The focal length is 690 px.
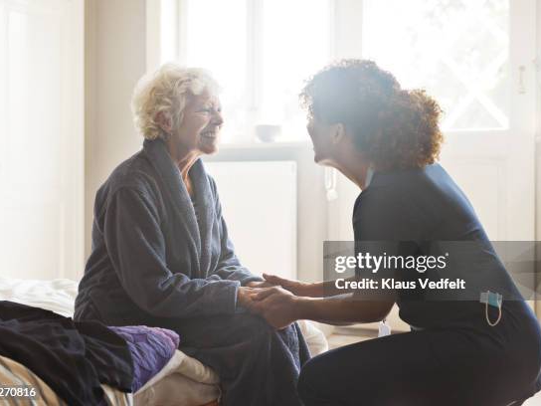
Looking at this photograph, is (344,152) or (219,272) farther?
(219,272)

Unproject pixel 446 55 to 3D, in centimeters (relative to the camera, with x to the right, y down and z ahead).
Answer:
(97, -82, 385)

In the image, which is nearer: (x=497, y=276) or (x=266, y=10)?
(x=497, y=276)

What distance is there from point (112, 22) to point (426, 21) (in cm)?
202

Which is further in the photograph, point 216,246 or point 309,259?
point 309,259

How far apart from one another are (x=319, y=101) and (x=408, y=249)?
1.47 ft

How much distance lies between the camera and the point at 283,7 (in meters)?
4.30

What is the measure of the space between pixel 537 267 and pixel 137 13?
9.36 ft

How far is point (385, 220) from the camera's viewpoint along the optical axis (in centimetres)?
143

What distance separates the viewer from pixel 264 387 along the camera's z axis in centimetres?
174

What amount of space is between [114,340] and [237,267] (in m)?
0.78

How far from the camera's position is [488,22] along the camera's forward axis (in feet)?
12.3

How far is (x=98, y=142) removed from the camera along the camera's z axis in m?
4.58

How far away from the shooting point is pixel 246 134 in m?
4.41

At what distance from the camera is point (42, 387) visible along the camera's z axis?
1.23 metres

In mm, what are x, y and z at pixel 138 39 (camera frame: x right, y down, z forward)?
(-846, -1051, 4451)

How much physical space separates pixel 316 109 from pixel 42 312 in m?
0.78

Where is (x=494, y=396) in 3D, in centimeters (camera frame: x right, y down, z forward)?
(46, 39, 141)

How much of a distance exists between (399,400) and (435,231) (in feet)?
1.16

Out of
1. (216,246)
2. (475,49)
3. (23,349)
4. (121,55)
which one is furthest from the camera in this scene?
(121,55)

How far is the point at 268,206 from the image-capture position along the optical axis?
4.03 meters

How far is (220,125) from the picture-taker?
84.9 inches

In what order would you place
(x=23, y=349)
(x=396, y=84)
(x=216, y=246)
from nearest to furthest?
(x=23, y=349) → (x=396, y=84) → (x=216, y=246)
